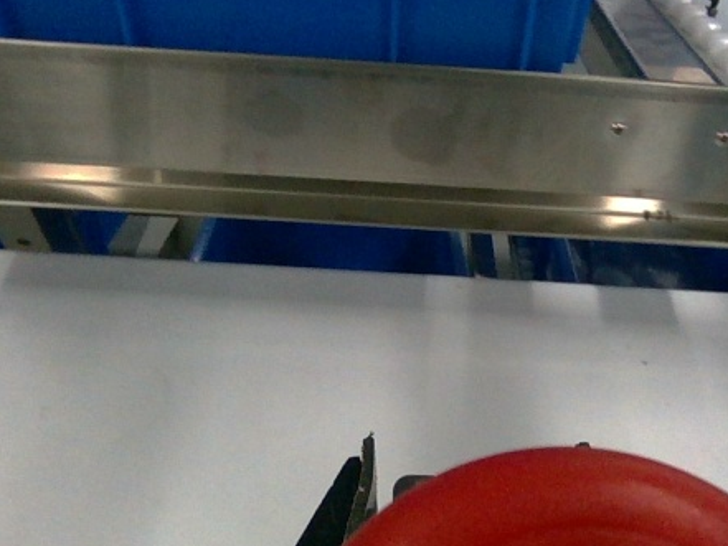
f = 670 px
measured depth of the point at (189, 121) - 36.2 centimeters.
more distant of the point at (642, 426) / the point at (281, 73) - The point at (642, 426).
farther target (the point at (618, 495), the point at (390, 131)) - The point at (390, 131).
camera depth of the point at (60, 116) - 36.6 centimeters.
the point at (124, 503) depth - 36.5 centimeters.
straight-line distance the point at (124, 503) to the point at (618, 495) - 34.4 centimeters.
